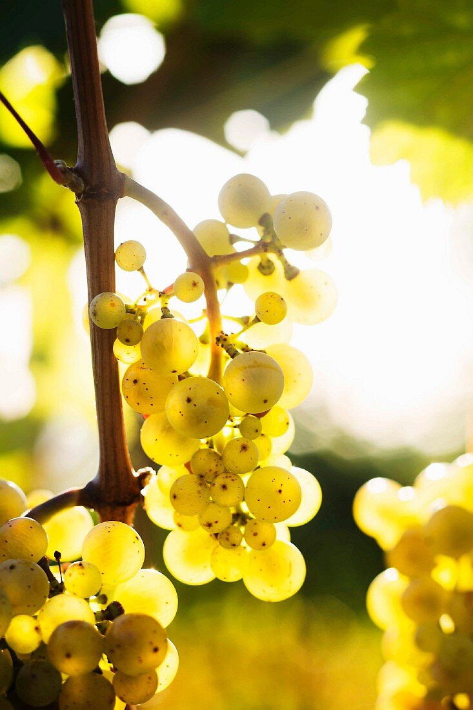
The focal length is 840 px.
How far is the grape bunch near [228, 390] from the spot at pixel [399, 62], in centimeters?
roughly 14 centimeters
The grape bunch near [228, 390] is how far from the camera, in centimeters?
roughly 20 centimeters
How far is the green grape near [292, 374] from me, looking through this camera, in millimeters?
roughly 223 millimeters
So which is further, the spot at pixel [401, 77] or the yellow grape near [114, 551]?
the spot at pixel [401, 77]
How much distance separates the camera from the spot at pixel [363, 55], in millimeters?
roughly 276 millimeters
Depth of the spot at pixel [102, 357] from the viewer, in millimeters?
roughly 197 millimeters
